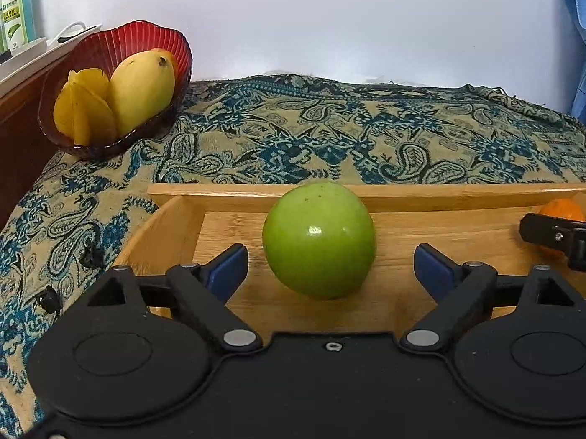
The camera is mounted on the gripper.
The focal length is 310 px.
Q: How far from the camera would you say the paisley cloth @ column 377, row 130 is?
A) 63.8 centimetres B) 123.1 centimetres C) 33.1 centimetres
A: C
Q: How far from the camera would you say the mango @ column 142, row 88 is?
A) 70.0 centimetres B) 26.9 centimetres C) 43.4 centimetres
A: B
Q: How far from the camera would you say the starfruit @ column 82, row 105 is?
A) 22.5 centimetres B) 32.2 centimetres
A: A
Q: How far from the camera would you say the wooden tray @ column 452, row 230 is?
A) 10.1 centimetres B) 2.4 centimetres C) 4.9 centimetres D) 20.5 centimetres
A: D
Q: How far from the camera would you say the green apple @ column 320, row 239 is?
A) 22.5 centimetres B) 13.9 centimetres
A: B
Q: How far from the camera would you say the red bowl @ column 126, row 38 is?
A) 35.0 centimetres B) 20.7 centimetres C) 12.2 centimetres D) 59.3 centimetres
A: A
